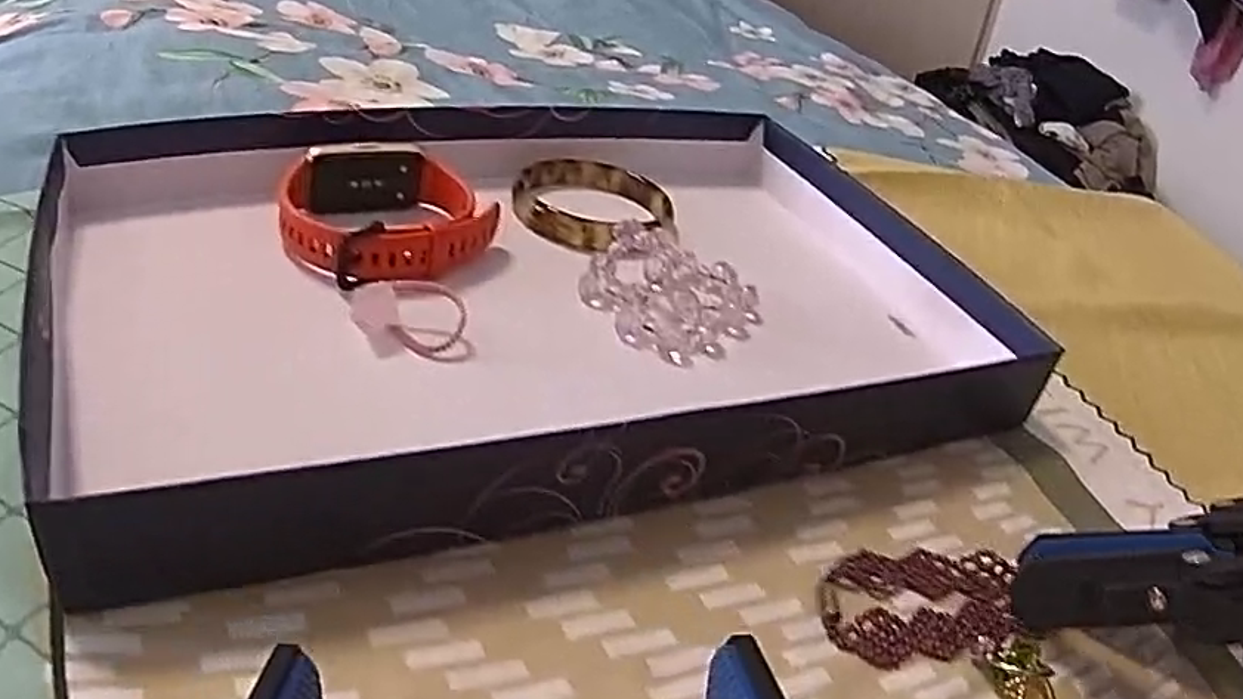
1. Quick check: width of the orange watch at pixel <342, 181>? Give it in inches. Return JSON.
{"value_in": 2.9}
